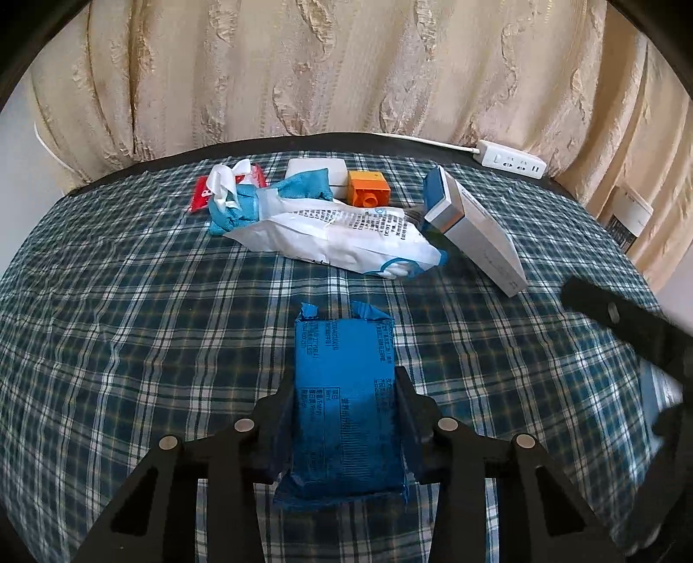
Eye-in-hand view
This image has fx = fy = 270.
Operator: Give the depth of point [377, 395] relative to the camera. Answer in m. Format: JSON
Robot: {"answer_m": 0.101}
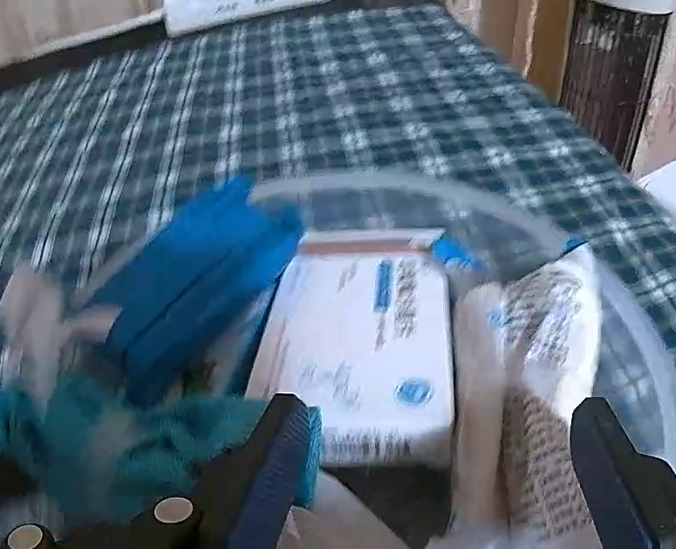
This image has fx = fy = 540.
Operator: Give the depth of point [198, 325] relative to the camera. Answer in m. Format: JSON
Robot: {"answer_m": 0.175}
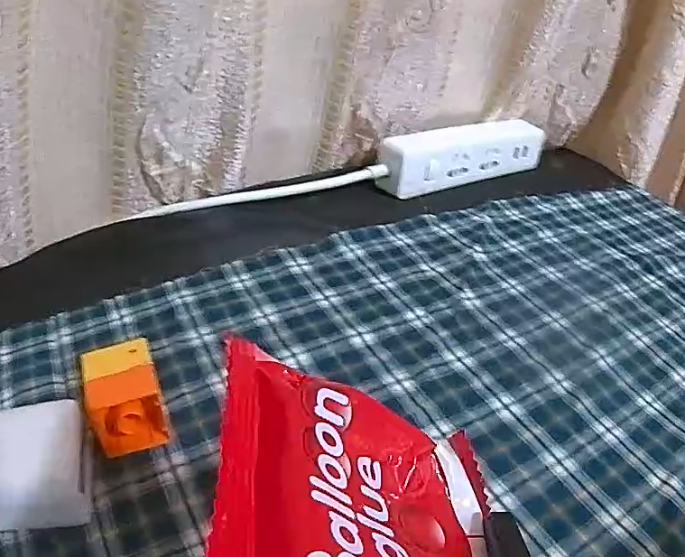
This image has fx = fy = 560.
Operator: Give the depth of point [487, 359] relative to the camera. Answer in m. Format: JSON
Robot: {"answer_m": 0.282}
